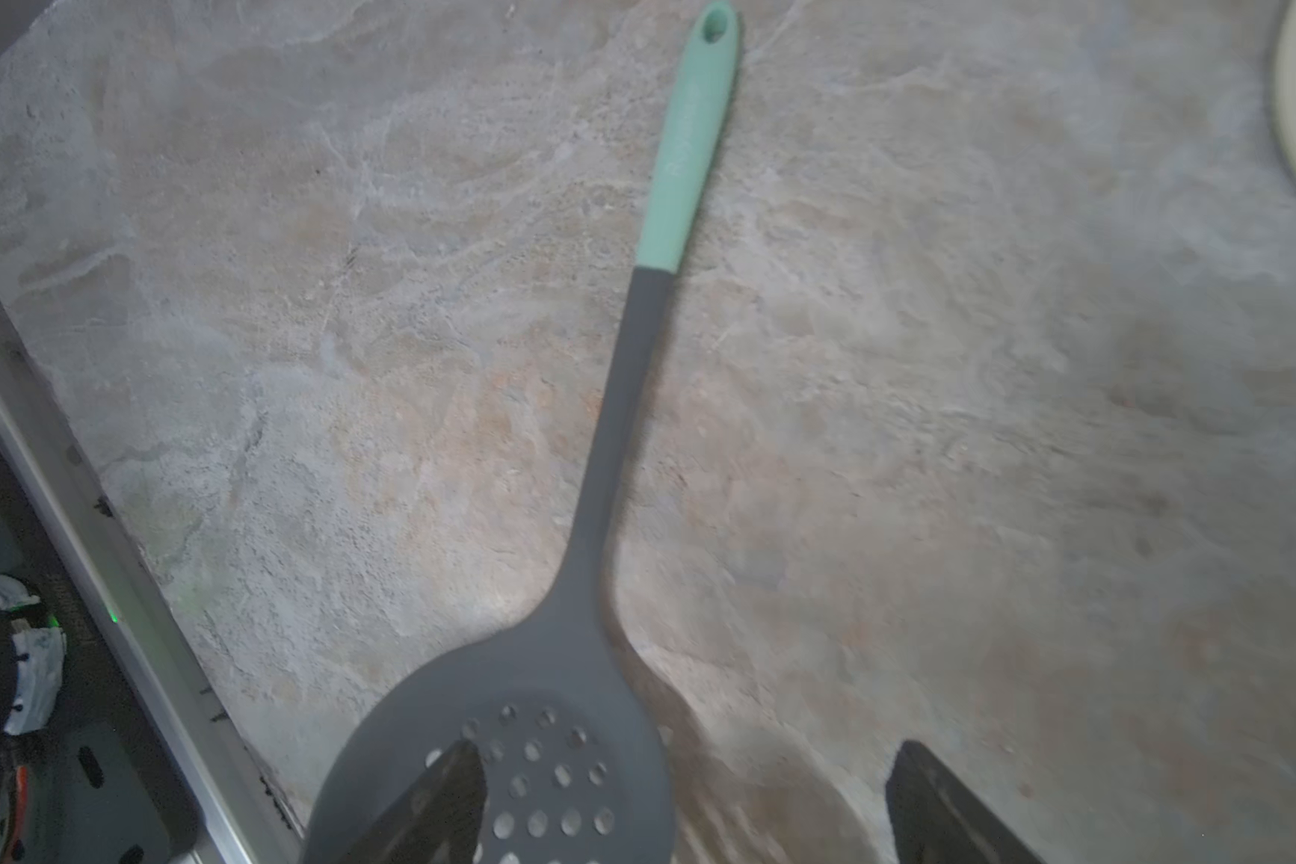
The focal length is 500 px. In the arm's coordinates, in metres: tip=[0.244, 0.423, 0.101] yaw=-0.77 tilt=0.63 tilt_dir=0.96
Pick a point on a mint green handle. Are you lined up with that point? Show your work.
Mint green handle: pixel (712, 48)
Spot straight below the gripper: (712, 668)
Gap right in the image ≈ 0.002 m
Gap up in the image ≈ 0.219 m
Image right, in the arm's axes = (cos(yaw), sin(yaw)) = (cos(-0.77), sin(-0.77)) = (0.718, -0.696)
Image up, in the arm's axes = (-sin(yaw), cos(yaw)) = (0.696, 0.718)
Move = gap right · image right + gap up · image up = 0.002 · (0.718, -0.696) + 0.219 · (0.696, 0.718) = (0.154, 0.156) m
New position = tip + move = (0.244, 0.423) + (0.154, 0.156) = (0.398, 0.579) m
Distance to move = √(0.154² + 0.156²) = 0.219 m
Lined up (within 0.02 m)? 0.219 ≥ 0.02, so no
